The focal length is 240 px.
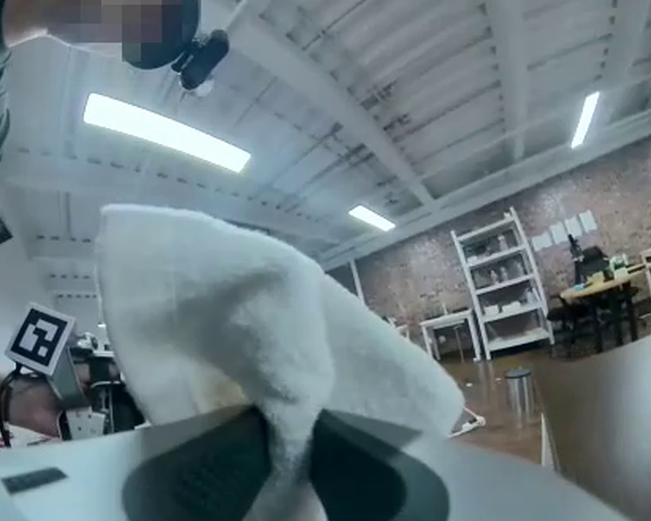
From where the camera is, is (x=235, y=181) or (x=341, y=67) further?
(x=235, y=181)

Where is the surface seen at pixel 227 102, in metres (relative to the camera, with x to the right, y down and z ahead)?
(-0.817, -1.417, 1.808)

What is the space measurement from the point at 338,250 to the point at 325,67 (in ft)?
12.600

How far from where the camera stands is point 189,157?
7.337 ft

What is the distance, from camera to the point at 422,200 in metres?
3.937

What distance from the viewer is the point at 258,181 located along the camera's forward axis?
9.862ft

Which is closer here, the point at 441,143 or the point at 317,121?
the point at 317,121

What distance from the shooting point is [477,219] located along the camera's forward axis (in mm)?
4074

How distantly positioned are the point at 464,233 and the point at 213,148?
14.068 ft

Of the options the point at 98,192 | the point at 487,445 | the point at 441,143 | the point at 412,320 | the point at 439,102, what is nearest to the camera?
the point at 487,445

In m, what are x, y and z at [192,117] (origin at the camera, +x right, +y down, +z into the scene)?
(-1.160, -1.330, 1.817)

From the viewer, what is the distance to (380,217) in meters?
3.591

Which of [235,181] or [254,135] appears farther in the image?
[235,181]

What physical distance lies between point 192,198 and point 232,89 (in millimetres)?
1458

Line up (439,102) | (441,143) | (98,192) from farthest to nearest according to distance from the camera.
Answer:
(441,143) > (439,102) > (98,192)

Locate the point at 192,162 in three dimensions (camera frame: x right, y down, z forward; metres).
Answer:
(-1.429, -1.116, 2.309)

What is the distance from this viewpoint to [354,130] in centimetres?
214.1

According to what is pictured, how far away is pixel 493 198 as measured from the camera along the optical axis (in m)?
3.852

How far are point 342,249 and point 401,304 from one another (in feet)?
5.619

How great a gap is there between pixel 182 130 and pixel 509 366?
4191 mm

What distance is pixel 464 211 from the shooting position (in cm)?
415.4

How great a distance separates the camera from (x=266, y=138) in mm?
2363

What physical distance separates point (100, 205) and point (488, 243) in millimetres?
5766
